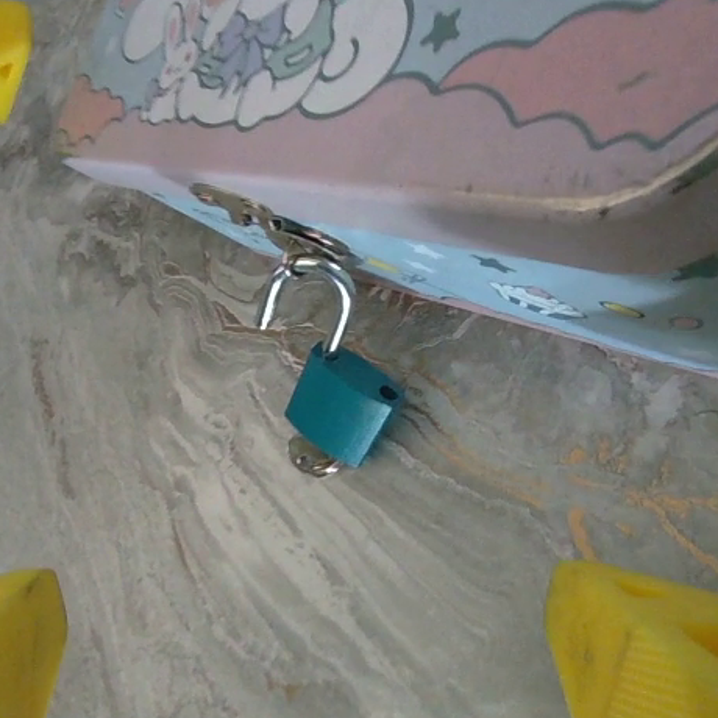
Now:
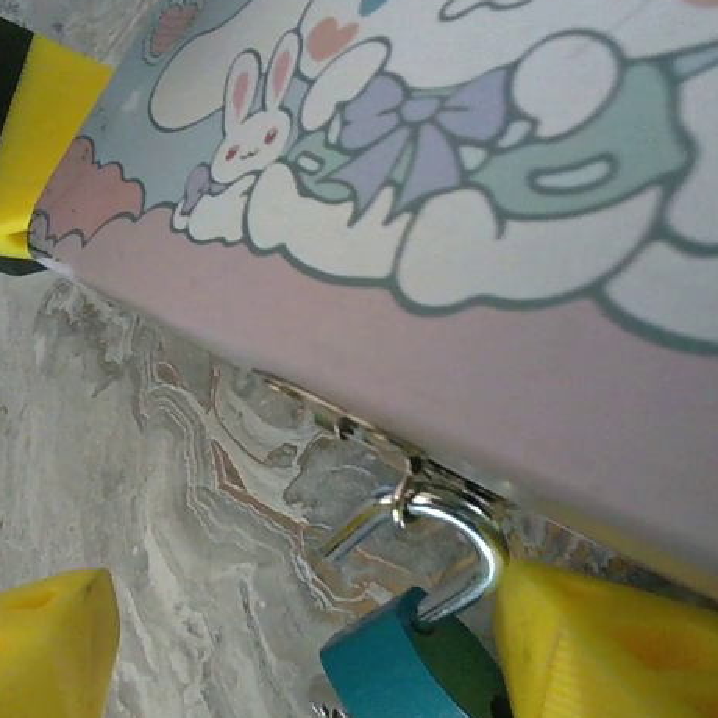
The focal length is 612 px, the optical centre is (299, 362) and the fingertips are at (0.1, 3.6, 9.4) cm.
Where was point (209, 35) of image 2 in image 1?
out of view
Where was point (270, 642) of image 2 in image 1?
[272, 410]
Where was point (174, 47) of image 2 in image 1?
[134, 4]
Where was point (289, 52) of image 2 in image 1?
[196, 2]
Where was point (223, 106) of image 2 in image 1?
[163, 41]
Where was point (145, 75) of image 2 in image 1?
[118, 26]
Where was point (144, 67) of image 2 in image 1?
[117, 20]
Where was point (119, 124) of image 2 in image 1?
[104, 62]
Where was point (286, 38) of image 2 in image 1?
out of view
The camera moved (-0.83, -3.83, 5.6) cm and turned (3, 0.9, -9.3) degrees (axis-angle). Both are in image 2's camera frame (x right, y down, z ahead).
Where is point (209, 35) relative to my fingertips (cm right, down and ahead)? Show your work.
Match in image 1: out of view, so can't triangulate
Depth by eye ≈ 9.4 cm
Right of the camera = (x - centre x) · depth / focal length = (209 - 299) · 9.4 / 612 = -1.4 cm
Down from the camera = (y - centre y) · depth / focal length = (35 - 362) · 9.4 / 612 = -5.0 cm
Offset = (right, down, depth) - fingertips = (-1.4, -5.0, 9.4) - (0.1, 3.6, 9.4) = (-1.5, -8.6, 0.0) cm
Between the fingers? no
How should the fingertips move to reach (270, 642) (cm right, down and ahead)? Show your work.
Match in image 1: (272, 410)
Lens distortion: small
Without the rotation = (272, 410) rotated by (-3, -0.9, 9.3) degrees = (252, 437)
Parallax in y = 437 - 642 = -205 px
Pixels from centre = 437 - 362 = 75 px
Depth = (focal length · move down - pixels from centre · move ahead) / parallax = (612 · (-3.83) - 75 · 5.6) / (-205) = (-2343.96 - 420) / (-205) = -2763.96 / (-205) = 13.5 cm
Right of the camera = (x - centre x) · depth / focal length = (270 - 299) · 13.5 / 612 = -0.6 cm
Down from the camera = (y - centre y) · depth / focal length = (642 - 362) · 13.5 / 612 = 6.2 cm
Offset = (right, down, depth) - fingertips = (-0.6, 6.2, 13.5) - (0.1, 3.6, 9.4) = (-0.7, 2.6, 4.1) cm
Between the fingers? no
